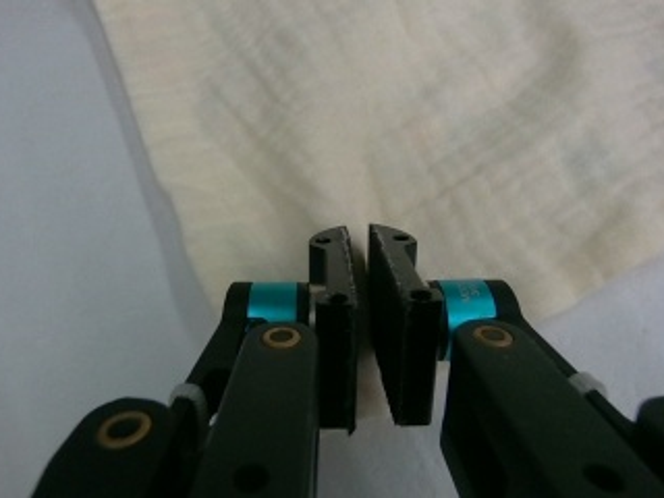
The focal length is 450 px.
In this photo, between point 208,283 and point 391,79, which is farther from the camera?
point 391,79

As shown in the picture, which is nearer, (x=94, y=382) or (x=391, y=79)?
(x=94, y=382)

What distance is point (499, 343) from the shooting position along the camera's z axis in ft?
0.213

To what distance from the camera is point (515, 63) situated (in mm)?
139

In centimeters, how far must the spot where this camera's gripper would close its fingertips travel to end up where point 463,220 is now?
3.4

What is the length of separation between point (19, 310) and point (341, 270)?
0.084 metres

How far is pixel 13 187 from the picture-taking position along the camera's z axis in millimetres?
120

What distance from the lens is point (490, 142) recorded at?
0.420 feet

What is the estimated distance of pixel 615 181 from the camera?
124 mm

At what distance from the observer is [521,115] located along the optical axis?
5.18 inches

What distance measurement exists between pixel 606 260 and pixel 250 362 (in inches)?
3.87

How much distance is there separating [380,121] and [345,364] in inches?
3.14

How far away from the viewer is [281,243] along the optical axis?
0.115 meters

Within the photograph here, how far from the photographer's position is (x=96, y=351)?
105 mm

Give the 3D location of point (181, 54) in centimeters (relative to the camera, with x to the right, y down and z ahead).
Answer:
(-4.7, -6.0, 13.8)

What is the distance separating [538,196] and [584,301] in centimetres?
3.0

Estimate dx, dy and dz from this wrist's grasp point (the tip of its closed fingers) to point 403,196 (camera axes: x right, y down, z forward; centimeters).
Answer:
(1.5, -2.0, 0.9)

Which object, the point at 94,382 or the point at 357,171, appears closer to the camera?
the point at 94,382

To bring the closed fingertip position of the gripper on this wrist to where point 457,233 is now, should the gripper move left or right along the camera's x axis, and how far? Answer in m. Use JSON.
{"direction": "right", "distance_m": 0.029}

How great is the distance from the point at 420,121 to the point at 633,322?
0.074m

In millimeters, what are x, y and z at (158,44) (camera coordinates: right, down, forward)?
(-55, -65, 139)

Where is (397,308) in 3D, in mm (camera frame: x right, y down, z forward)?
(11, 10, 76)

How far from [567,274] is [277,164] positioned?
3.14 inches

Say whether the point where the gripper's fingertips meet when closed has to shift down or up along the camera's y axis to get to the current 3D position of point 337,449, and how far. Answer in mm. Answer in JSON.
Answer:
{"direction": "down", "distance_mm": 37}

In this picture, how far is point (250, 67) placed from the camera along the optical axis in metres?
0.136
